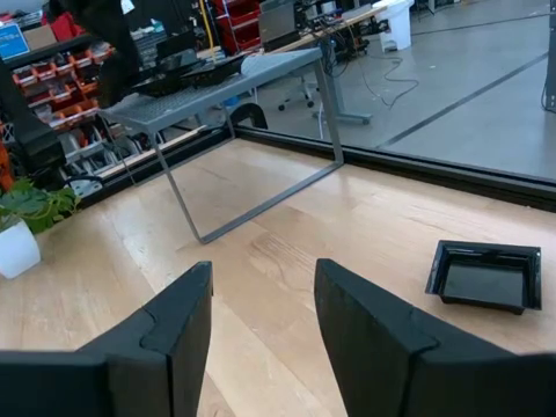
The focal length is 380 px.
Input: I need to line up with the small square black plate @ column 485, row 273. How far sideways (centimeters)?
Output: 18 centimeters right.
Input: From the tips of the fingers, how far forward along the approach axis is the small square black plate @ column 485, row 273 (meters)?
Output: 0.14 meters.
